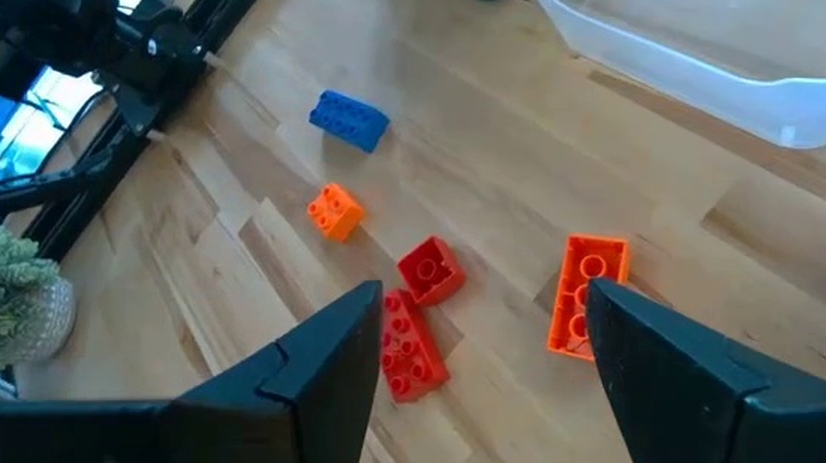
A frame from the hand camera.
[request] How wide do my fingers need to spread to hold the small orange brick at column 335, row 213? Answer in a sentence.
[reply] The small orange brick at column 335, row 213 has a width of 3.8 centimetres.
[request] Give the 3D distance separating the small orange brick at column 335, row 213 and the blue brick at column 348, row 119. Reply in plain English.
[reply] Straight-line distance, the small orange brick at column 335, row 213 to the blue brick at column 348, row 119: 8.0 centimetres.
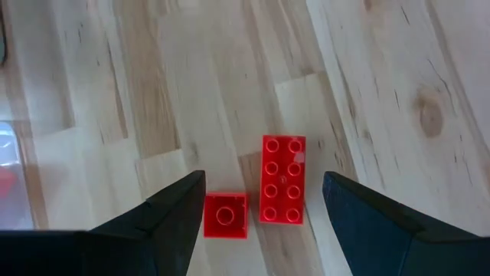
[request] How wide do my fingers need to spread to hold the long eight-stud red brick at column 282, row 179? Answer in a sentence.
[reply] The long eight-stud red brick at column 282, row 179 has a width of 3.1 centimetres.
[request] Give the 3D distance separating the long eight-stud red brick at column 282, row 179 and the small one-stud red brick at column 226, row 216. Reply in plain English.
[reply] Straight-line distance, the long eight-stud red brick at column 282, row 179 to the small one-stud red brick at column 226, row 216: 5.0 centimetres.
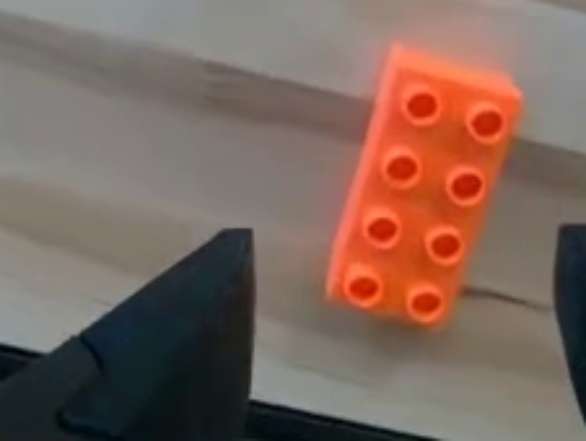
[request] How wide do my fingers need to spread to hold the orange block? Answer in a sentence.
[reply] The orange block has a width of 3.3 centimetres.
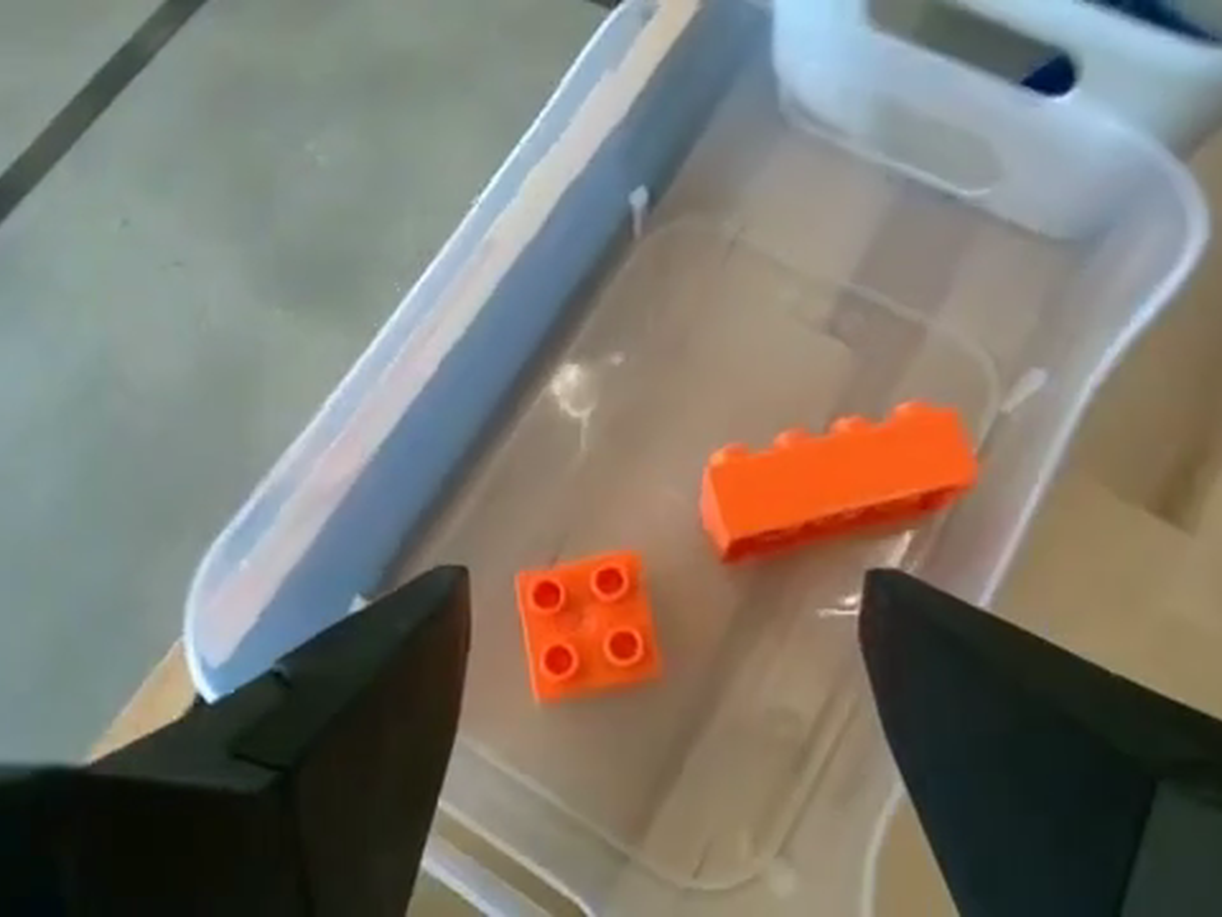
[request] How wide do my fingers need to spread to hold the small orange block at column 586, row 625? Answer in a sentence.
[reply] The small orange block at column 586, row 625 has a width of 3.2 centimetres.
